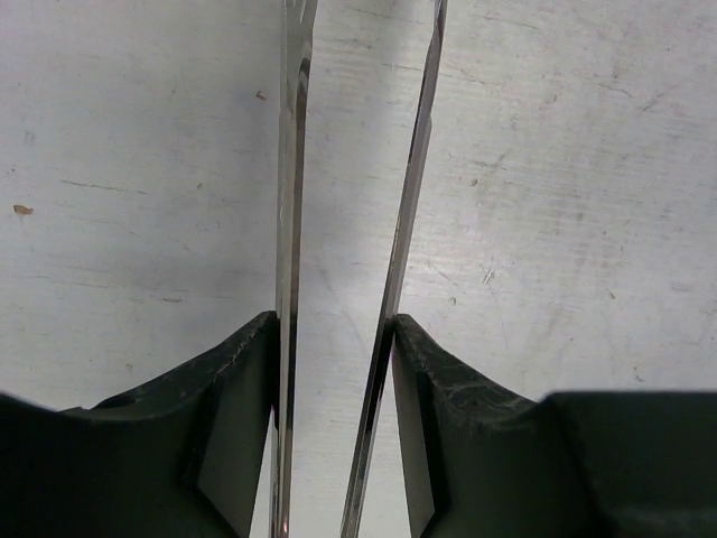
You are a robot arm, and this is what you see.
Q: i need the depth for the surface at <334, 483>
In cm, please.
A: 24.2 centimetres
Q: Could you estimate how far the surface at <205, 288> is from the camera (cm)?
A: 19.4 centimetres
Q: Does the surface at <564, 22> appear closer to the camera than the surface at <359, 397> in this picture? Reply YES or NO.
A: YES
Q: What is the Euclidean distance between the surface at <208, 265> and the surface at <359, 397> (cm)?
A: 9.9 centimetres
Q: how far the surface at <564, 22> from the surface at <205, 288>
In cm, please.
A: 18.2 centimetres
